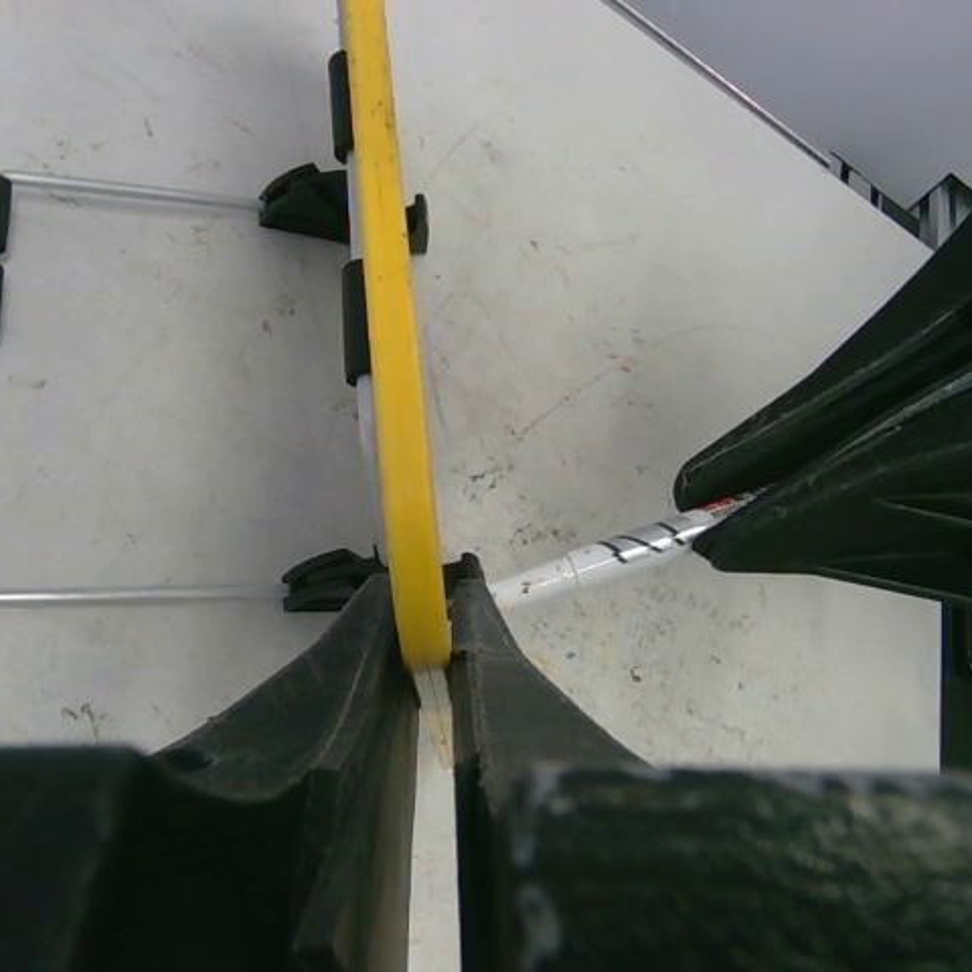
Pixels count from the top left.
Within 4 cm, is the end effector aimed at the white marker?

no

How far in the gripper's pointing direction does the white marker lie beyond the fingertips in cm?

4.0 cm forward.

